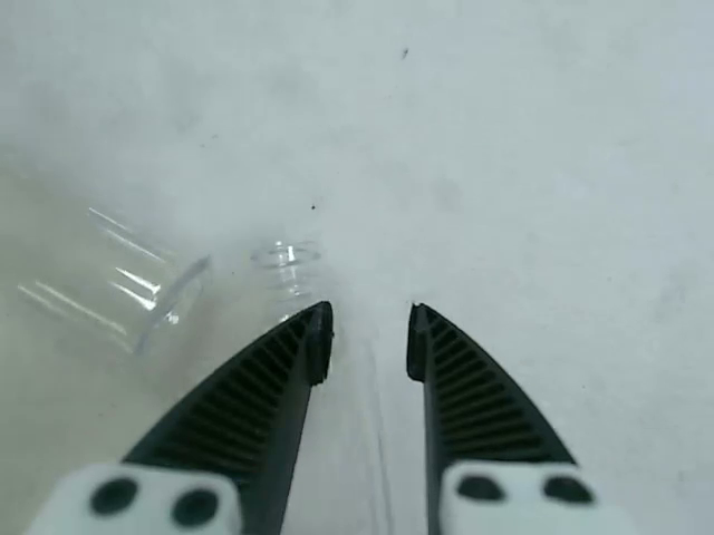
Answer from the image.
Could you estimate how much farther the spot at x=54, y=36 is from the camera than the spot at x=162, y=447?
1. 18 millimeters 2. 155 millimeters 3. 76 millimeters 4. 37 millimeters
3
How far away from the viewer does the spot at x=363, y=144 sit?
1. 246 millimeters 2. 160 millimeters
2
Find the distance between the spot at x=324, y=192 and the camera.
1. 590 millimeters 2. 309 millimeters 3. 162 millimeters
3
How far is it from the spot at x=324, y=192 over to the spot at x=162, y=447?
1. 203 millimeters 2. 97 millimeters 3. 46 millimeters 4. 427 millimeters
2
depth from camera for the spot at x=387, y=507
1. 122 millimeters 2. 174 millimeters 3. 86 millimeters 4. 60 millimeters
2
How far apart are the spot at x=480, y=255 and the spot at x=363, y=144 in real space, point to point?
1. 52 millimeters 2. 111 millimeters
1
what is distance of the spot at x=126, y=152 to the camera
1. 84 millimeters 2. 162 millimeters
2
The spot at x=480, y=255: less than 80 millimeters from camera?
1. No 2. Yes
1
